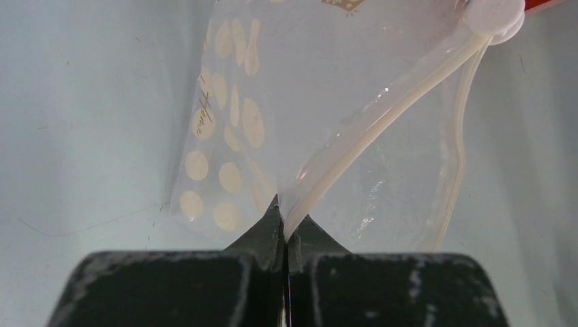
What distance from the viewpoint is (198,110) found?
324 mm

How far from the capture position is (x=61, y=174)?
304 millimetres

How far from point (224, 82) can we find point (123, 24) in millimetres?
123

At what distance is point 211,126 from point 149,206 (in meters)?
0.110

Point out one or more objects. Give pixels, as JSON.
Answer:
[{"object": "zipper", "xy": [382, 116]}]

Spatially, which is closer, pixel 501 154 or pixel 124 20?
pixel 124 20

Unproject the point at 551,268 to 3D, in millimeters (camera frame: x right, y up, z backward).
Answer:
(354, -141, -394)

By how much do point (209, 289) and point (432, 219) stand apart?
1.293 ft

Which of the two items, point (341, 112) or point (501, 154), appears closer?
point (341, 112)

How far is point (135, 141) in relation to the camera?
0.315 meters

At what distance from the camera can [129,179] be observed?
1.030 feet

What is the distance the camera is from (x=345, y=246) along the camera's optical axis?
0.352m

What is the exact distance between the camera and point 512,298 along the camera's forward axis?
0.385m

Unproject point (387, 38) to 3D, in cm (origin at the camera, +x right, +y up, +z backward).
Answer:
(11.9, 15.5, -36.1)

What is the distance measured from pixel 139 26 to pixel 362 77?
0.845ft

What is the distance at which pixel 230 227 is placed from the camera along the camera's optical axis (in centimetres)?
33.2

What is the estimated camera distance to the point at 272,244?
85 millimetres

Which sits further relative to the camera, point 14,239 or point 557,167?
point 557,167
